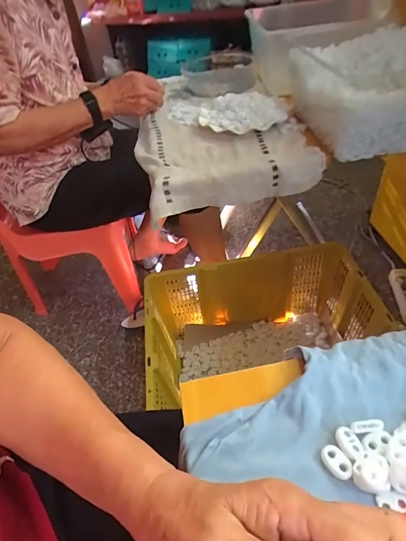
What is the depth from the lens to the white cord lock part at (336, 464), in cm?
24.0
